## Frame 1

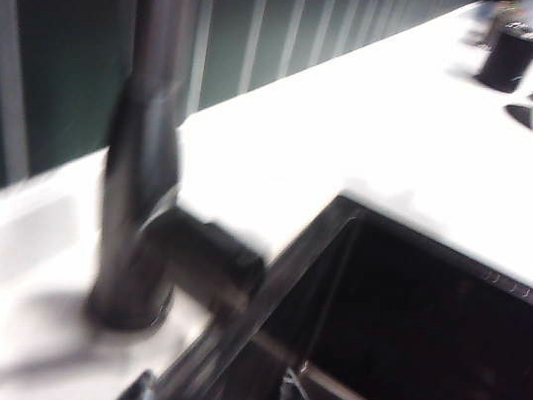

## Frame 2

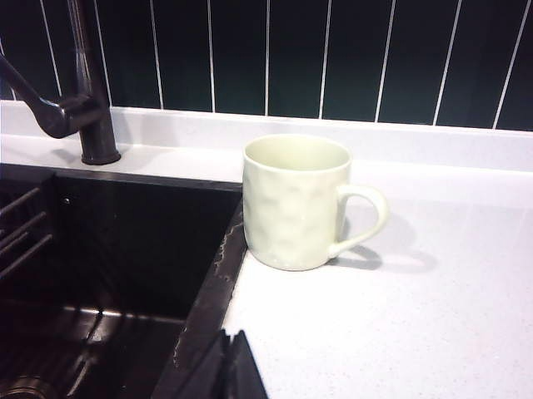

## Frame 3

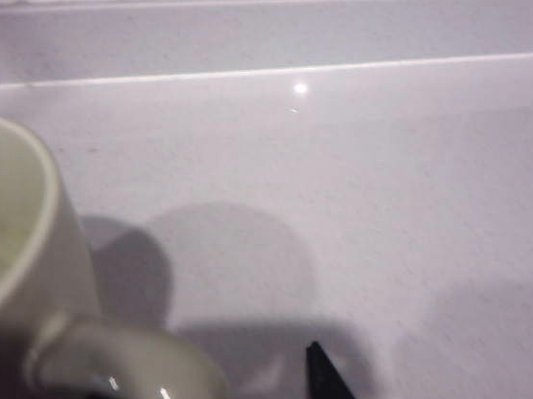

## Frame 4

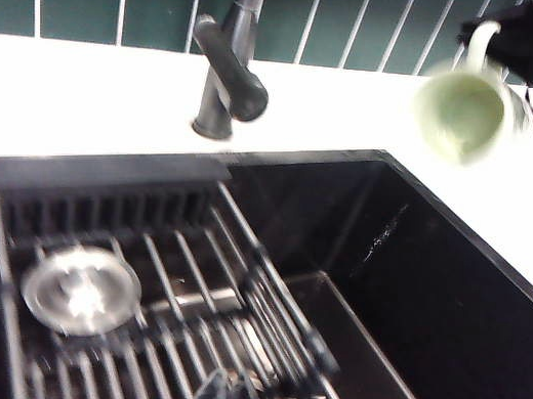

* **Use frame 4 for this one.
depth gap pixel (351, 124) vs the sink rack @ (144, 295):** 25 centimeters.
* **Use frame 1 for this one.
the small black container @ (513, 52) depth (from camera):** 80 centimeters.
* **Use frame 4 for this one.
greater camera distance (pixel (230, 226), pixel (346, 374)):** Pixel (346, 374).
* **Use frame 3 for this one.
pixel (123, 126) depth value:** 27 centimeters.
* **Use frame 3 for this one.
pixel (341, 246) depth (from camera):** 20 centimeters.
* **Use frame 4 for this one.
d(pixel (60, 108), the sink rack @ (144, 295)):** 21 centimeters.
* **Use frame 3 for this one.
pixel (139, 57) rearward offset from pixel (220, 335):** 14 centimeters.
